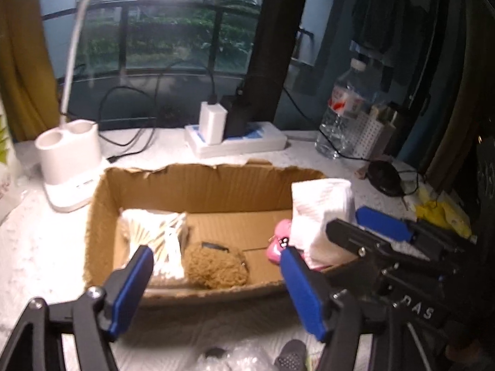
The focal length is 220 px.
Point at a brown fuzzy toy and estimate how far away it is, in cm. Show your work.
Position in the image: (212, 265)
Endpoints: (182, 265), (245, 265)
Apparent size = 245 - 182 = 63 px
Real size ≈ 5.0 cm
Distance from the camera = focal length · real size / apparent size = 220 · 5.0 / 63 = 17.5 cm
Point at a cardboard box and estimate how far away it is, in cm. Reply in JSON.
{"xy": [233, 205], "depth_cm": 26.6}
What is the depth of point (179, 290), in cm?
17.6
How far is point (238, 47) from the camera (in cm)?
41.9
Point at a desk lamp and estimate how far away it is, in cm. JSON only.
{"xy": [72, 162], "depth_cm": 24.0}
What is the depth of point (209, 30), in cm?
37.5
